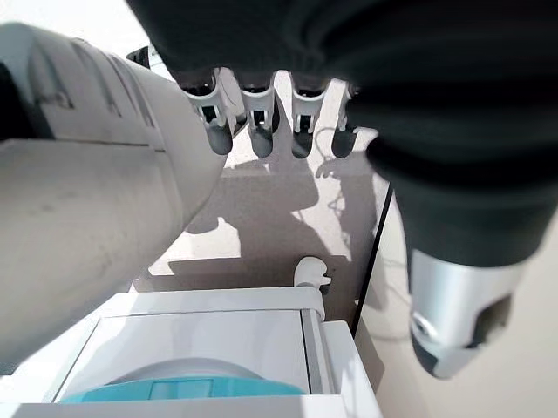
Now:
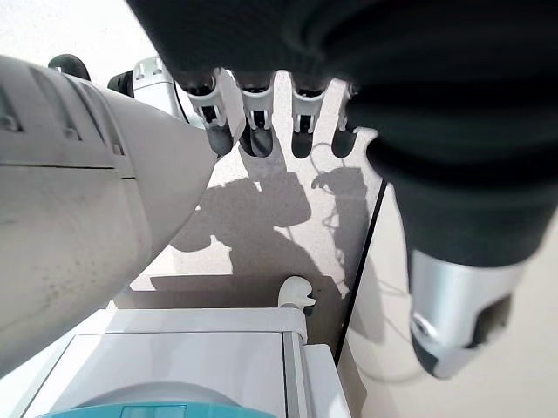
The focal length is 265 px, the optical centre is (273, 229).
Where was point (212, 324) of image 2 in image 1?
[231, 304]
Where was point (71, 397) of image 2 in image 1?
[102, 374]
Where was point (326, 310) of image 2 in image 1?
[342, 288]
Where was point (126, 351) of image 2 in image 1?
[151, 331]
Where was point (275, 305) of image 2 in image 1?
[292, 284]
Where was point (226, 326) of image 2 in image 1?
[244, 306]
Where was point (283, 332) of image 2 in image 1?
[301, 309]
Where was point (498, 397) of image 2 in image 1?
[521, 361]
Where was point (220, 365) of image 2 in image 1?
[241, 341]
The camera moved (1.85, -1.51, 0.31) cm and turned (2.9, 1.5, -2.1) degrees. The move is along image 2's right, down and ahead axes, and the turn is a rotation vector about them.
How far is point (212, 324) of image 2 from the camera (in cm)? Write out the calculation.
Same point in image 1: (231, 304)
Lens distortion: small
Without the rotation = (231, 304) rotated by (-2.9, -1.5, 2.1) degrees = (220, 317)
Shift in x = 220 - 212 = 8 px, too small to triangulate
Depth by eye ~ 66.6 cm
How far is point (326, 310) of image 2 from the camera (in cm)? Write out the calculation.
Same point in image 1: (342, 288)
Lens distortion: small
Without the rotation = (342, 288) rotated by (-2.9, -1.5, 2.1) degrees = (333, 304)
Shift in x = 333 - 326 = 7 px, too small to triangulate
Depth by eye ~ 80.6 cm
